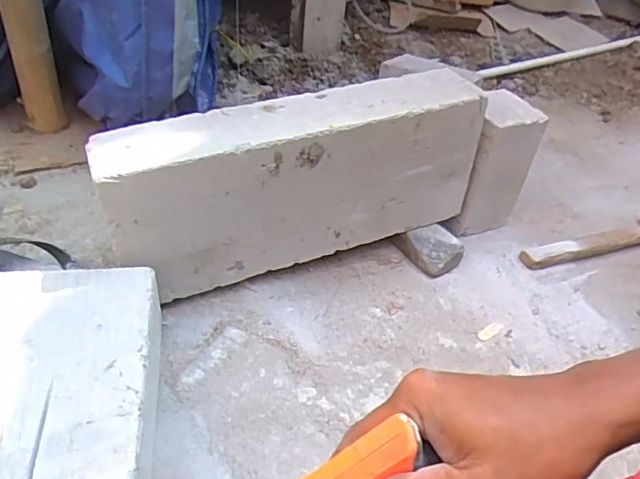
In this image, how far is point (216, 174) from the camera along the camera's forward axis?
23.61 inches

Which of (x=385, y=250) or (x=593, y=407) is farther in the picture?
(x=385, y=250)

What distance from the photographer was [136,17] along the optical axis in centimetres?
82.3

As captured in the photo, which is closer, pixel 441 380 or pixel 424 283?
pixel 441 380

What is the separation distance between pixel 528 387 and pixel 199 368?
1.415 feet

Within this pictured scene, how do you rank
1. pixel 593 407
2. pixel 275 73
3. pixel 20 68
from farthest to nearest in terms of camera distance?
pixel 275 73 → pixel 20 68 → pixel 593 407

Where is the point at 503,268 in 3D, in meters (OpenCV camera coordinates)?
(0.276, 0.044, 0.808)

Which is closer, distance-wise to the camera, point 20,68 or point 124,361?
point 124,361

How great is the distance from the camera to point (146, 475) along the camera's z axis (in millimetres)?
526

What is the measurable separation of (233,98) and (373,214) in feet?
1.877

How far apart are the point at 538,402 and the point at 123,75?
0.813 m

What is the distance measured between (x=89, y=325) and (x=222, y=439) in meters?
0.180

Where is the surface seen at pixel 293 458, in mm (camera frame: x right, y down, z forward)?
(-27, 227, 558)

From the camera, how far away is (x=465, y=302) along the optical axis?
0.746 meters

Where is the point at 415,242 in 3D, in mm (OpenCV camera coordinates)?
(141, 4, 793)

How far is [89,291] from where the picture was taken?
0.575 meters

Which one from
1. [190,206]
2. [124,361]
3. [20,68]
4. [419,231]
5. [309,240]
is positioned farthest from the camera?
[20,68]

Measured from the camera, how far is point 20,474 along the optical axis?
42.2 centimetres

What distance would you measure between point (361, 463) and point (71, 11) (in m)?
0.886

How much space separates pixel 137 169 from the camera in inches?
22.03

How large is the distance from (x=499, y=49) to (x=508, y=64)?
0.076 meters

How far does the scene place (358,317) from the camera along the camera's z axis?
714 mm

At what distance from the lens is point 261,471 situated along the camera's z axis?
54.4 cm
